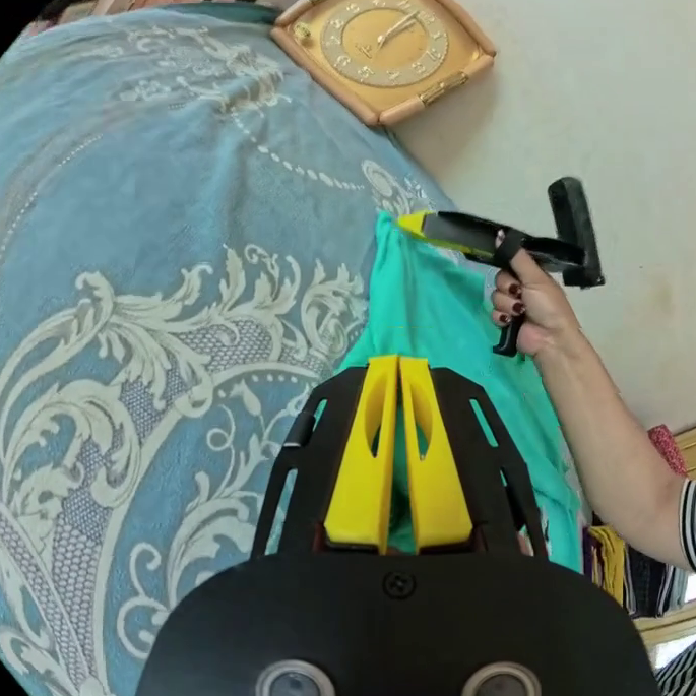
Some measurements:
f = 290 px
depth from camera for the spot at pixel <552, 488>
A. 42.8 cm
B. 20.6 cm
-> A. 42.8 cm
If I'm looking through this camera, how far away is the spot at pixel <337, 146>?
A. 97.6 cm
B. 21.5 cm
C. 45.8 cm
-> C. 45.8 cm
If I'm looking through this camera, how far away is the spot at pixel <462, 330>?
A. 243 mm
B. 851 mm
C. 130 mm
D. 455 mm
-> D. 455 mm
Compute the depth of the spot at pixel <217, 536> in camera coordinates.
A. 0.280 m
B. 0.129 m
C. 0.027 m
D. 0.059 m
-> B. 0.129 m
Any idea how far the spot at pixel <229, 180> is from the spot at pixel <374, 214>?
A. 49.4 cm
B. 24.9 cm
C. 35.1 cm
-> B. 24.9 cm
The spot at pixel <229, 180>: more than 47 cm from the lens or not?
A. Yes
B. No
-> B. No
